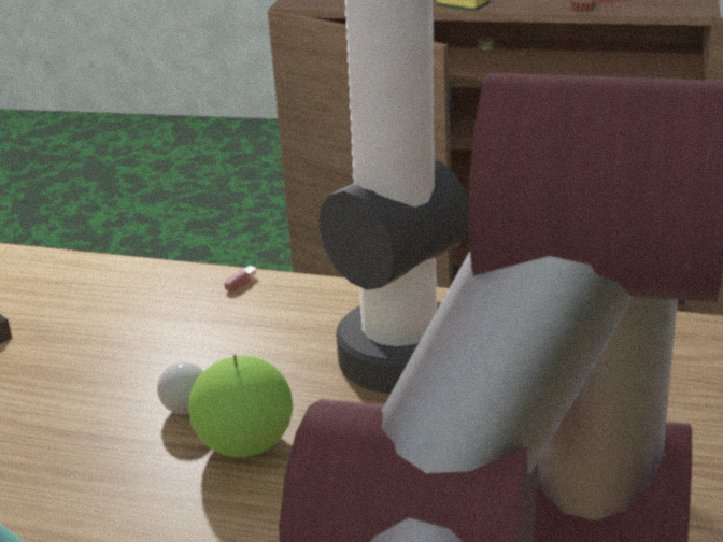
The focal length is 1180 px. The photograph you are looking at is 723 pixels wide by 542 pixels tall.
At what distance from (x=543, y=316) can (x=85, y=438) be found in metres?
0.57

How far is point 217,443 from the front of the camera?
0.88 metres

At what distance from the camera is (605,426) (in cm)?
54.0

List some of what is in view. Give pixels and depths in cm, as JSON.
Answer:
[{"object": "ball", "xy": [178, 386], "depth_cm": 94.0}, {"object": "plug", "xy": [239, 279], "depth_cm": 113.6}]

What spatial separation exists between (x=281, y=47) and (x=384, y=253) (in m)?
1.58

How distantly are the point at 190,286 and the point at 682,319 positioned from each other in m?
0.47

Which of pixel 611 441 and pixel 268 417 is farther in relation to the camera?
pixel 268 417

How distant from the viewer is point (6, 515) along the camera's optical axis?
0.87m

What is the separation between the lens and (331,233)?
3.094 ft

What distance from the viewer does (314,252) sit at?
102.64 inches

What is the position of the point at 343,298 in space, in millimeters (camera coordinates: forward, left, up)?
(1115, 17, -26)

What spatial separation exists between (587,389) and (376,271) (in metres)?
0.41

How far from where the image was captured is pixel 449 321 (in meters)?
0.49

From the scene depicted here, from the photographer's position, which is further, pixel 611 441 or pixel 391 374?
pixel 391 374

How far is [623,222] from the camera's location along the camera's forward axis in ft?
1.49

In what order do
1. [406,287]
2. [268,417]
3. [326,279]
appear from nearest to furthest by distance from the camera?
[268,417], [406,287], [326,279]

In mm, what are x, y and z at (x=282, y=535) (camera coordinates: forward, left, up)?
(496, 33, -111)

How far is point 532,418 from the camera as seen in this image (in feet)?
1.59
